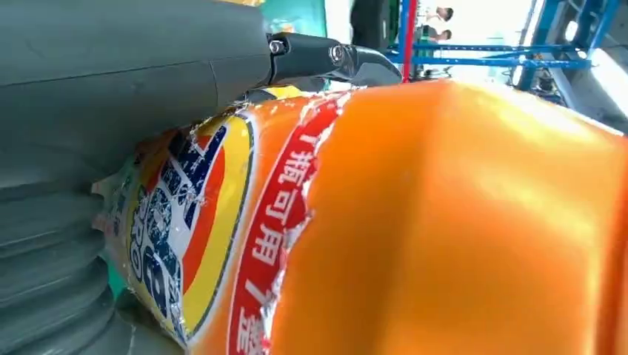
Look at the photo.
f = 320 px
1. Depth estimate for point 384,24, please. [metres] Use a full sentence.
The camera's distance to point 384,24 comes out to 1.24 m.
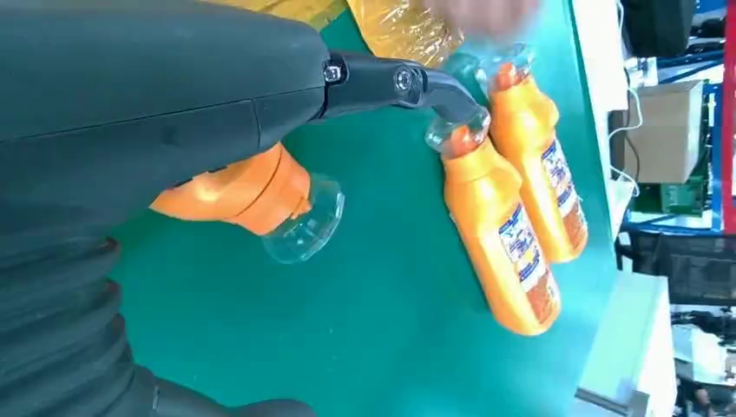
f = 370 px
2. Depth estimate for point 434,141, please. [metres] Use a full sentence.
The camera's distance to point 434,141 comes out to 0.38 m.
